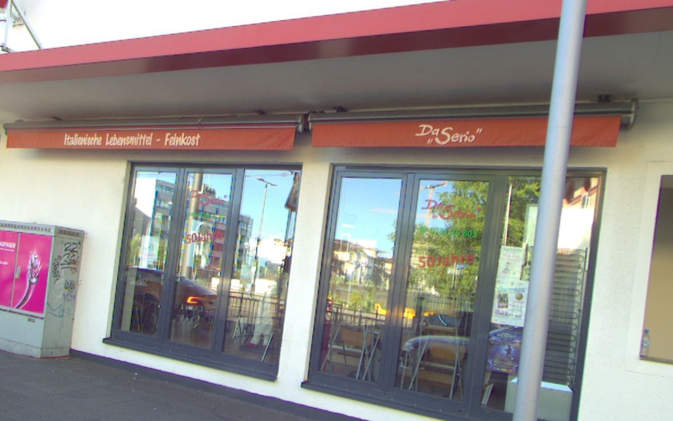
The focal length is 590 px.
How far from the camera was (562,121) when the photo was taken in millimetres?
2138

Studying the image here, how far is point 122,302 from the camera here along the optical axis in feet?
24.9

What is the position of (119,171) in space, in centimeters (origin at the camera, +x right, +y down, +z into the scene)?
(-294, -51, 780)

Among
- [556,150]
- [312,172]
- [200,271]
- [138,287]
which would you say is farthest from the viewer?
[200,271]

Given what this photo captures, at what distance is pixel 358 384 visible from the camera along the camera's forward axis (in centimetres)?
607

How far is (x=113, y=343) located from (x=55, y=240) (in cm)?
152

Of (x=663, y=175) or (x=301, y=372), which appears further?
(x=301, y=372)

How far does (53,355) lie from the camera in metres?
7.42

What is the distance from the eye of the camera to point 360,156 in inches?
252

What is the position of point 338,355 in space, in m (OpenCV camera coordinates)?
(0.03, 1.61, 6.74)

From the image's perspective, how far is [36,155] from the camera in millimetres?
8546

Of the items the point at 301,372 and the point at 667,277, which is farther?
the point at 667,277

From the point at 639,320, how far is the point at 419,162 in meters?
2.41

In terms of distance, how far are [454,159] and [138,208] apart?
4371mm

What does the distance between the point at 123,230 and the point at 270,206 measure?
30.9 ft

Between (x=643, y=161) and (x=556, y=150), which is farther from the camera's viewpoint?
(x=643, y=161)

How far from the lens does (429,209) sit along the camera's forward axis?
6.15 meters

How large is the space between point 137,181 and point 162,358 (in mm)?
2321

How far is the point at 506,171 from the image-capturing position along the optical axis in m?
5.86

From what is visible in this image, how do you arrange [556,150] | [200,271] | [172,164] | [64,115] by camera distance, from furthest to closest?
[200,271] → [64,115] → [172,164] → [556,150]

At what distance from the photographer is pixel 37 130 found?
801 centimetres

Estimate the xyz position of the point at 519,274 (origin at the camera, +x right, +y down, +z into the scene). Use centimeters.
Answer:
(172, 60, 576)

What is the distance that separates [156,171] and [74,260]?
171cm
